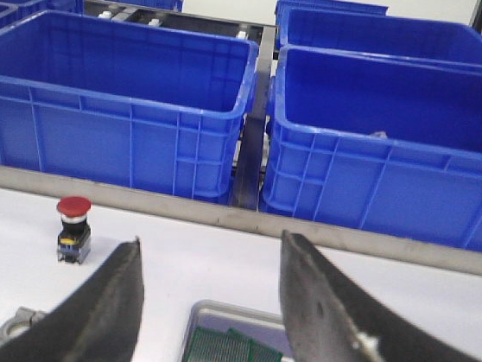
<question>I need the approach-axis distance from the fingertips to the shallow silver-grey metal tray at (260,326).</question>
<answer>0.263m.</answer>
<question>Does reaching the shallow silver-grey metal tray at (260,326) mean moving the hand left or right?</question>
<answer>Right.</answer>
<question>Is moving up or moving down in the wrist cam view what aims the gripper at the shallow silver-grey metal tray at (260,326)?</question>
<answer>Down.</answer>
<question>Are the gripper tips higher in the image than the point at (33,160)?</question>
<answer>No.</answer>
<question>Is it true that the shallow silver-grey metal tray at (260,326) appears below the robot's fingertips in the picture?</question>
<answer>Yes.</answer>
